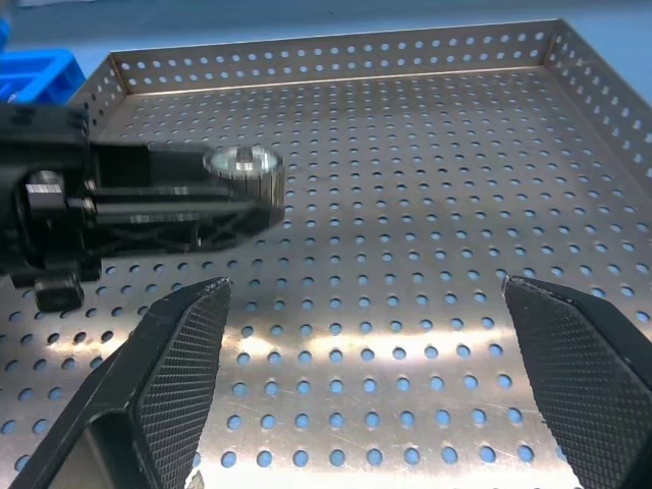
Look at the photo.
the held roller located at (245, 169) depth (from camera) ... 16.2 centimeters
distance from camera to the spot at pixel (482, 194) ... 27.6 centimeters
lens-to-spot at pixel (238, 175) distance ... 15.9 centimeters
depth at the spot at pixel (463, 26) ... 37.1 centimeters
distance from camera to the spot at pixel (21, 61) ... 35.1 centimeters
